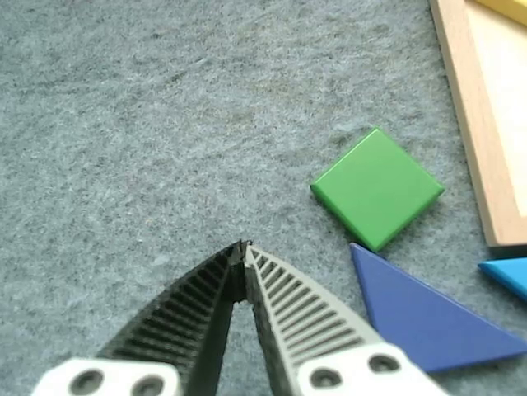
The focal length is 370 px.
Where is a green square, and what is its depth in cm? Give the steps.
Pixel: (378, 188)
Opposite edges: (343, 155), (409, 223)
Apparent size = sqrt((409 - 343)^2 + (223 - 155)^2) = 95 px
True size: about 3.4 cm
Depth = focal length * true size / apparent size = 370 * 3.4 / 95 = 13.2 cm
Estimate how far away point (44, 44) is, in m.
0.195
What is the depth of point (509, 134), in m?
0.141
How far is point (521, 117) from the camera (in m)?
0.142
